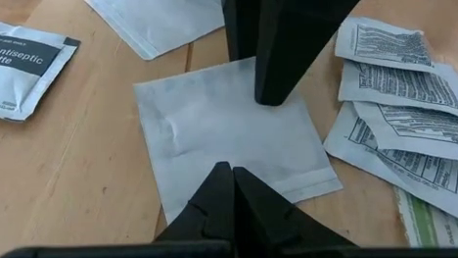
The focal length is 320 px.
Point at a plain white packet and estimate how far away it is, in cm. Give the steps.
Pixel: (208, 127)
Edge pixels: (151, 158), (310, 121)
Apparent size = √((310 - 151)² + (158 - 121)²) = 163 px
Actual size ≈ 6.5 cm
Depth = focal length × actual size / apparent size = 320 × 6.5 / 163 = 12.8 cm
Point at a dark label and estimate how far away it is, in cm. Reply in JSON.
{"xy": [28, 56], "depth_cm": 14.0}
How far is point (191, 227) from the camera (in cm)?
6.5
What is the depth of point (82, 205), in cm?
10.4
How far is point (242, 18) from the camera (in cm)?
12.8
